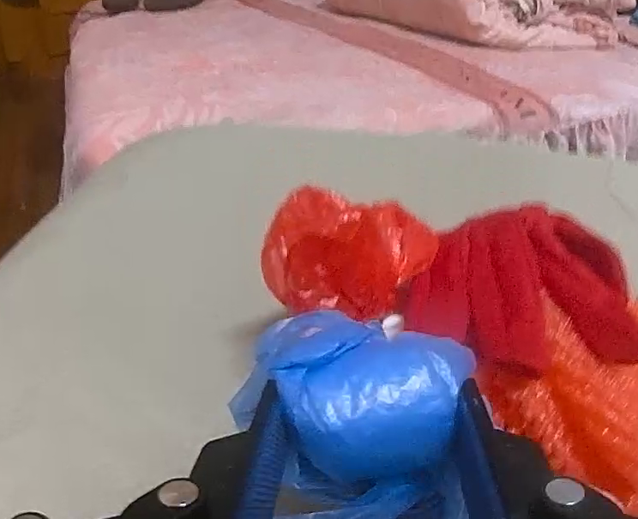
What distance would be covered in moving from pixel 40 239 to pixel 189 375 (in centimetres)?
17.2

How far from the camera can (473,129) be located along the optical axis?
0.74 m

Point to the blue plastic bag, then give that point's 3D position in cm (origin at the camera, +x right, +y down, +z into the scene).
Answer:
(366, 403), at (1.0, 3.0, 10.5)

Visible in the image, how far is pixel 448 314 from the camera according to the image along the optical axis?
6.67 inches

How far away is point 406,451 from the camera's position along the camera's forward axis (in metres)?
0.11

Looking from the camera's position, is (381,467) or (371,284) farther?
(371,284)

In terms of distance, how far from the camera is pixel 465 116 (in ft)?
2.41

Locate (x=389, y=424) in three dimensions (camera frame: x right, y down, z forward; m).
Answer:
(0.014, 0.034, 0.105)

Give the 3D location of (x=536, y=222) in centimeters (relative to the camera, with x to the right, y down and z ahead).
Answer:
(8.6, -1.5, 19.6)

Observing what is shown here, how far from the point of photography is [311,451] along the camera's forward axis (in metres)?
0.10

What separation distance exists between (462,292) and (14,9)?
339.2 centimetres

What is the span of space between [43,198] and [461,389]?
5.762 feet

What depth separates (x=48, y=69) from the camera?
108.77 inches

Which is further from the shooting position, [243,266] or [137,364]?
[243,266]

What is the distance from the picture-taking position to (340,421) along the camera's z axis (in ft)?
0.34

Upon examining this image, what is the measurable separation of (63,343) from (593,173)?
413 mm

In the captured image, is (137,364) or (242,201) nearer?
(137,364)

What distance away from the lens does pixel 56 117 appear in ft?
7.17
